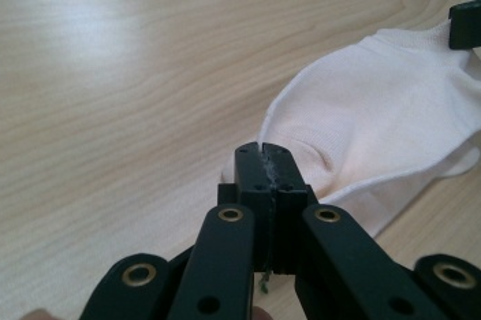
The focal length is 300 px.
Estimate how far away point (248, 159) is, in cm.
10.3
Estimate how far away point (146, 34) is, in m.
0.210
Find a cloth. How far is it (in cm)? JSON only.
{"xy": [375, 118], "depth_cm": 16.9}
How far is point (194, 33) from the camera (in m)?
0.220
